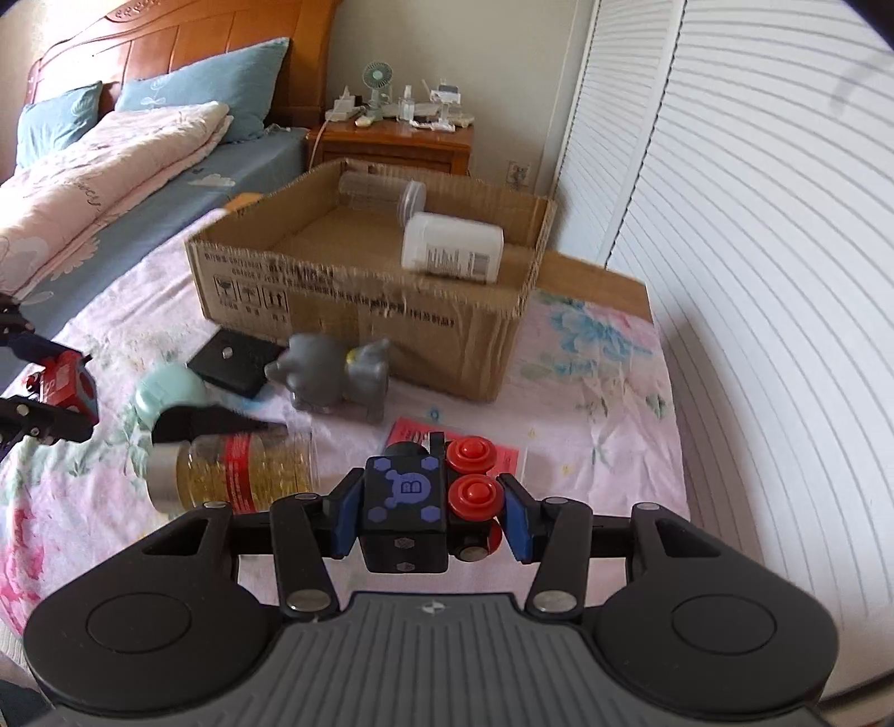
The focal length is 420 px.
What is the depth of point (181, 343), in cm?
29.7
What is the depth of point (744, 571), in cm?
5.3
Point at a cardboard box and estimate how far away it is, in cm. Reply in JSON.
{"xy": [324, 246], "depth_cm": 38.1}
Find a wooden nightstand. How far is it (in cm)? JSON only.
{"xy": [389, 142], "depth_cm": 101.0}
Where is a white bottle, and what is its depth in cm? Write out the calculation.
Location: (439, 243)
Edge pixels: (404, 239), (501, 255)
Span in the image = sqrt((501 - 404)^2 + (255 - 239)^2) = 98 px
Physical span: about 8.3 cm
Depth = focal length * physical span / span in the image = 420 * 8.3 / 98 = 35.6 cm
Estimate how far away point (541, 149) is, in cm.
132.9
